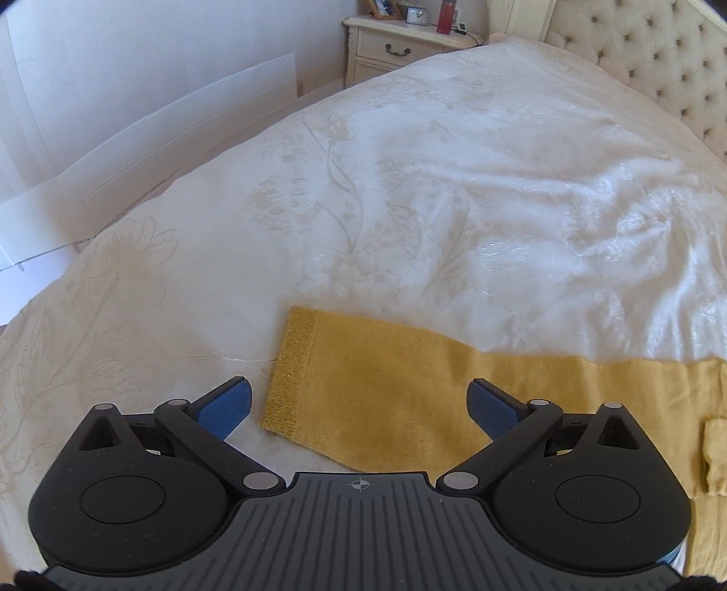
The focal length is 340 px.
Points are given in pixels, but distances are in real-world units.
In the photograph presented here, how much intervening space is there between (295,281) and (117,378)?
116 mm

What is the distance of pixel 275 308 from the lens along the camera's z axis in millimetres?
186

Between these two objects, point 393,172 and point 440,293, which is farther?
point 393,172

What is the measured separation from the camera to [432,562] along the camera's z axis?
40mm

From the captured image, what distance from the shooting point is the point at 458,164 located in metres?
0.296

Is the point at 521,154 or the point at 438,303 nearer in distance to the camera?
the point at 438,303

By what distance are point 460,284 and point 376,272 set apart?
6.0 centimetres

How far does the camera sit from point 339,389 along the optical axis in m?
0.173

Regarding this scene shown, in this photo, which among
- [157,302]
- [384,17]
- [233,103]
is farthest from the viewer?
[384,17]

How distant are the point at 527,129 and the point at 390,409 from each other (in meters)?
0.441

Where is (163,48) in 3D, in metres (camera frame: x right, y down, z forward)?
(-0.522, -0.676, 0.583)

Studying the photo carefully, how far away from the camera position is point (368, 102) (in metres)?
0.313

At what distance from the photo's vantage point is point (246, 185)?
0.706 ft

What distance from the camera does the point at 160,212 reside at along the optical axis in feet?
0.620

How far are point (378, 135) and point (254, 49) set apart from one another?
3.156 ft

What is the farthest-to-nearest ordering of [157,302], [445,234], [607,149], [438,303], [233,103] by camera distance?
[233,103] → [607,149] → [445,234] → [438,303] → [157,302]

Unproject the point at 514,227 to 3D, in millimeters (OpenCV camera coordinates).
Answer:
(136, -65, 268)

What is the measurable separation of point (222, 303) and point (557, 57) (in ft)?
4.211

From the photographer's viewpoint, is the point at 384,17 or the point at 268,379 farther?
the point at 384,17

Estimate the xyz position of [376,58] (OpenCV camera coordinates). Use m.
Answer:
(0.075, -1.052, 1.170)

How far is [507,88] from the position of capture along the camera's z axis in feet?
1.513

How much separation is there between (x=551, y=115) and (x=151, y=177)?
979 mm

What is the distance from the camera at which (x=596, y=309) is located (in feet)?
0.794
